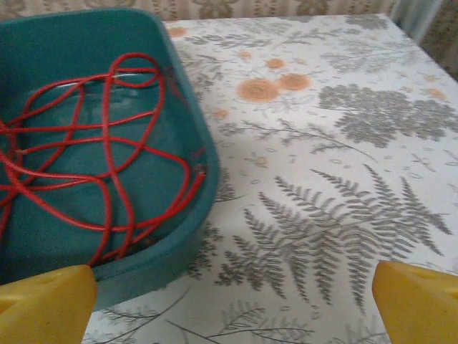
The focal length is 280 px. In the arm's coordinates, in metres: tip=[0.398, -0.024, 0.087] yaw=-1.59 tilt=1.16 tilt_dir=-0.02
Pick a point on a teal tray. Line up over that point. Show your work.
Teal tray: pixel (45, 49)
Where the gripper would land: (233, 327)
Error right in the image ≈ -0.161 m
Error up in the image ≈ 0.206 m
Image right, in the arm's axes = (cos(yaw), sin(yaw)) = (cos(-1.59), sin(-1.59)) = (-0.019, -1.000)
Image up, in the arm's axes = (-sin(yaw), cos(yaw)) = (1.000, -0.019)
Move = error right × image right + error up × image up = -0.161 × (-0.019, -1.000) + 0.206 × (1.000, -0.019) = (0.209, 0.157) m
Goal = tip + move = (0.398, -0.024) + (0.209, 0.157) = (0.607, 0.133) m
Distance to move = √(0.209² + 0.157²) = 0.261 m
Already lined up (within 0.02 m)? 0.261 ≥ 0.02, so no
